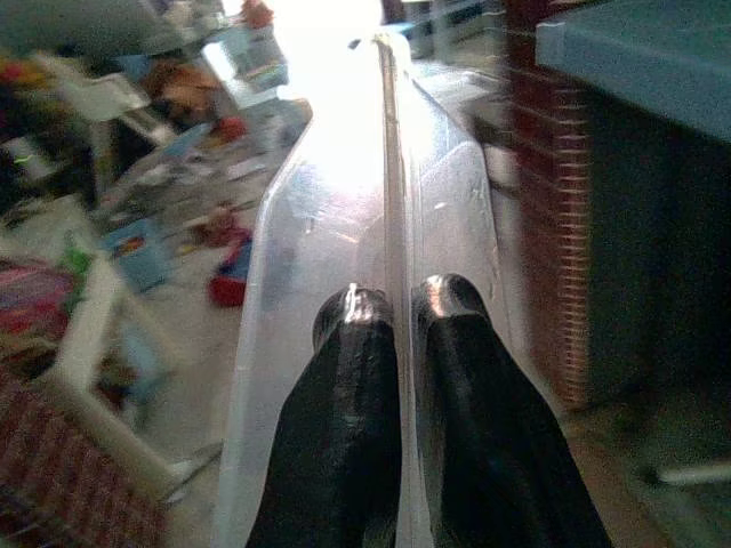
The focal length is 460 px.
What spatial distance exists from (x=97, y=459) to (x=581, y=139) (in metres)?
0.943

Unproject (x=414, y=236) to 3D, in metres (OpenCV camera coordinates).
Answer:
(0.011, -0.007, 0.110)

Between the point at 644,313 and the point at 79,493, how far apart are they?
98.2 cm

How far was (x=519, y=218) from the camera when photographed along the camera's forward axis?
800 millimetres

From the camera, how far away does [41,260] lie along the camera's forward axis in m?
0.999

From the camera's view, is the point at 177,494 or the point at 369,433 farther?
the point at 177,494

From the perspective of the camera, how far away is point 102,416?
90.9 centimetres

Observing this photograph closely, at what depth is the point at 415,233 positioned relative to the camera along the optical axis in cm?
11.3

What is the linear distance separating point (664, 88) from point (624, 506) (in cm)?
73.0

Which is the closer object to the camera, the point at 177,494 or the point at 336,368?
the point at 336,368

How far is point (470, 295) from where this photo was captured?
88mm

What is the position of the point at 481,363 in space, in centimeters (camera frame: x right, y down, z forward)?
(1.7, 1.4, 6.9)

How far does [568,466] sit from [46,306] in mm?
1089

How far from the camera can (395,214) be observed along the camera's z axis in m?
0.109

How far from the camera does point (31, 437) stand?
2.346 ft

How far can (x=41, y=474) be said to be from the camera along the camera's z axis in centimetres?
69.8

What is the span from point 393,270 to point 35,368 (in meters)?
0.962

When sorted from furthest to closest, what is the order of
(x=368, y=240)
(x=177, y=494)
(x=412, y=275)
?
(x=177, y=494) → (x=368, y=240) → (x=412, y=275)

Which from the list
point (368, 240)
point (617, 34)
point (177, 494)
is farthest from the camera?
point (177, 494)

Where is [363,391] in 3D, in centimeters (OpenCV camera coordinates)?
(0.0, 1.7, 6.6)

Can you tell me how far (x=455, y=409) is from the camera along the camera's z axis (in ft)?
0.210

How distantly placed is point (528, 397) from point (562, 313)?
30.66 inches

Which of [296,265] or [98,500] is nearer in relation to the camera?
[296,265]
